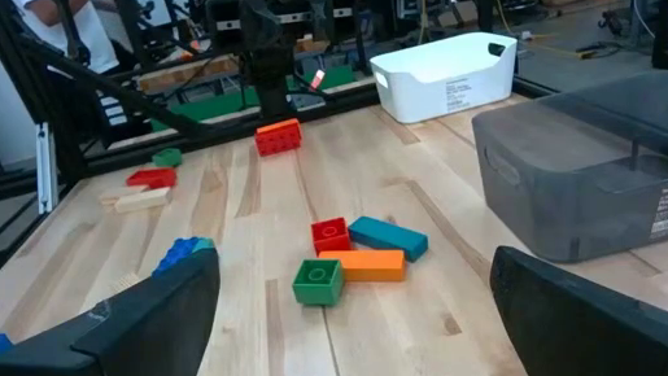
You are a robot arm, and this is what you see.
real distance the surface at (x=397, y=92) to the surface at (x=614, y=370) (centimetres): 56.9
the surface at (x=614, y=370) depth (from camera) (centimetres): 6.8
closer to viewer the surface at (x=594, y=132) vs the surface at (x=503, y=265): surface at (x=503, y=265)
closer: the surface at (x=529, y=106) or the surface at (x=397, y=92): surface at (x=529, y=106)
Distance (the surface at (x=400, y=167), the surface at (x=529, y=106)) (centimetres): 16.4
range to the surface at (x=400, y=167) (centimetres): 51.1
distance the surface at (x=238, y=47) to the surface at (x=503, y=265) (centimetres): 48.3
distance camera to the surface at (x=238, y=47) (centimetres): 51.6
